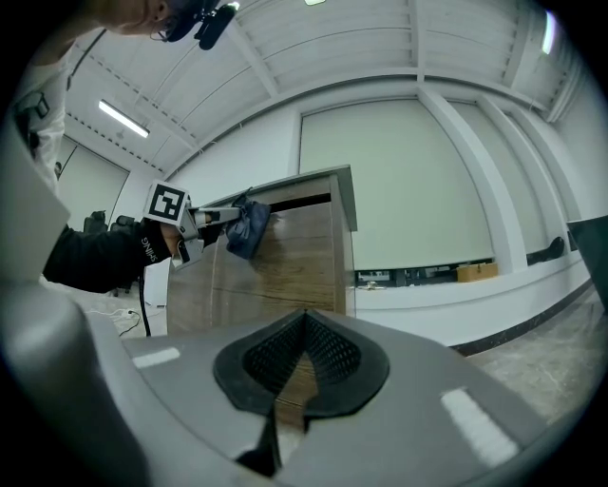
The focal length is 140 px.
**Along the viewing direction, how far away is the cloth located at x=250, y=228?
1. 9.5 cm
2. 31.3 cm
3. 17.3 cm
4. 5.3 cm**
2. 31.3 cm

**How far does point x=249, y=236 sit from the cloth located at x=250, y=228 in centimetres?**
1.8 cm

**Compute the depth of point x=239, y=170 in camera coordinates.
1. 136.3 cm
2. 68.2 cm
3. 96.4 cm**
1. 136.3 cm

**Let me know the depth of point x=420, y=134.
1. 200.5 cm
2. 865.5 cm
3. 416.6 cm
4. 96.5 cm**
4. 96.5 cm

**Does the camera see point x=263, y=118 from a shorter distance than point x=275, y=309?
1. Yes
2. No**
2. No

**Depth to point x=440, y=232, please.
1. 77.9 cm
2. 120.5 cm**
1. 77.9 cm

